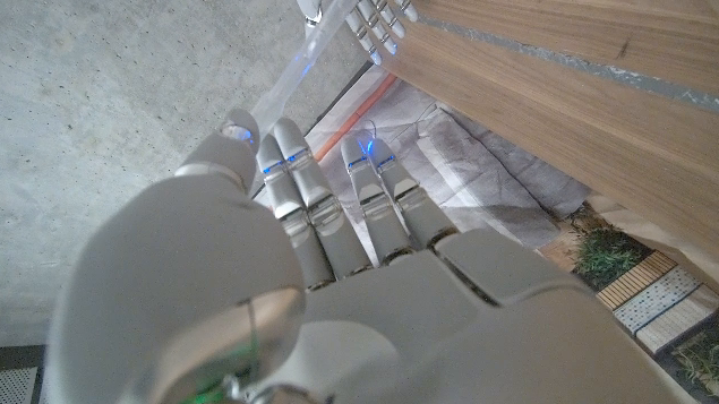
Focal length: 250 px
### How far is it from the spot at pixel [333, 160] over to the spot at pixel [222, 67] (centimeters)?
41.1 centimeters.

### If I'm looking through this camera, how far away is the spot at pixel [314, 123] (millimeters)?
1003 millimeters.

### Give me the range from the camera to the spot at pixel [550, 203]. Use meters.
0.522 meters.

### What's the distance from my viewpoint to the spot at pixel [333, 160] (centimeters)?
87.0 centimeters.

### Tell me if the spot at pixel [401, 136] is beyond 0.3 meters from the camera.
Yes.

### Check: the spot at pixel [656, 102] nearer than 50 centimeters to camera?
Yes.

